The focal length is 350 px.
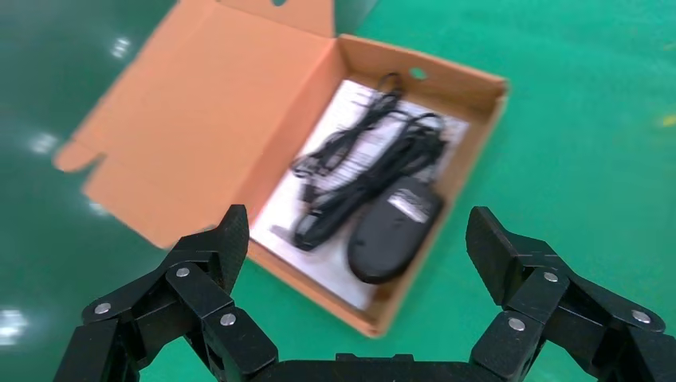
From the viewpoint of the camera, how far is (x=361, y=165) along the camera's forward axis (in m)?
0.339

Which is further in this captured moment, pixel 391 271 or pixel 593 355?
pixel 391 271

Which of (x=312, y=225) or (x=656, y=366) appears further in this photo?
(x=312, y=225)

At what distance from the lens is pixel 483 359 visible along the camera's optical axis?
0.073m

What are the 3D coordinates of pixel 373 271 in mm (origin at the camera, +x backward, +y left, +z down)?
(-283, -28, 63)

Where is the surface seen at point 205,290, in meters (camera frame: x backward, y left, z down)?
(-0.096, 0.037, 0.027)

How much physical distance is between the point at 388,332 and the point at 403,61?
24.3 cm

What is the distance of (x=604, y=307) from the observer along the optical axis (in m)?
0.094

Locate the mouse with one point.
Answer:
(394, 229)

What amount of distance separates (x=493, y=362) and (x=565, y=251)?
25.1cm

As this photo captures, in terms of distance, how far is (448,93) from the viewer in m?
0.328

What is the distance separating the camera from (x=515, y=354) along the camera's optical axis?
0.075 m

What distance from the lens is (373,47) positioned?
1.065ft

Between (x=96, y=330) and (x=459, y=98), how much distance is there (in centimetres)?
32.3

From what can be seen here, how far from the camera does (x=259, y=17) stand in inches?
14.17

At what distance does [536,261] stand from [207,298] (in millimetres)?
103

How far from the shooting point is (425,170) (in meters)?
0.323

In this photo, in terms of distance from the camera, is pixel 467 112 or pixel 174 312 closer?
pixel 174 312
